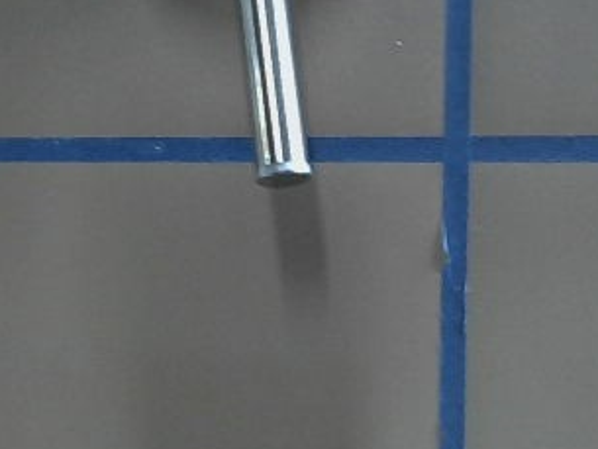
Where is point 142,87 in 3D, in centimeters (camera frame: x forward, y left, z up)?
(37.1, 6.3, 5.5)

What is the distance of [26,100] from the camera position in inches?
14.89

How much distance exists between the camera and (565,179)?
34.4cm

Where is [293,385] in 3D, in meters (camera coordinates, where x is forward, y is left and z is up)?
(0.354, 0.002, -0.063)

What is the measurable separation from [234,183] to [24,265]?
0.094 m

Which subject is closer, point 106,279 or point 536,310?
point 536,310

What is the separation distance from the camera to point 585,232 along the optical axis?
341mm

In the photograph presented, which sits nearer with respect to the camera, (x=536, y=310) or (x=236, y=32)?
(x=536, y=310)

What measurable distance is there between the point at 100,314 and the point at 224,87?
0.104 meters

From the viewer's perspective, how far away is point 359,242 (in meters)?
0.354

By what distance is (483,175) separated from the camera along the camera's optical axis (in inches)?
13.73

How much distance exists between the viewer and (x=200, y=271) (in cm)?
36.3

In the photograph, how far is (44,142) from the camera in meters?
0.376

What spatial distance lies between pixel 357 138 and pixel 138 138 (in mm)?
89

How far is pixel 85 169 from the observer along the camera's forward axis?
0.373 meters

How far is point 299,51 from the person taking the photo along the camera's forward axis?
36.3cm

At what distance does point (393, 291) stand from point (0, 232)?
0.535 feet

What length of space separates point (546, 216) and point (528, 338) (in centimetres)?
4.7

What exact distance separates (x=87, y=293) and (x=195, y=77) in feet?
0.320

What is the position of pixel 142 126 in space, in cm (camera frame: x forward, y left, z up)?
(37.0, 6.3, 4.0)
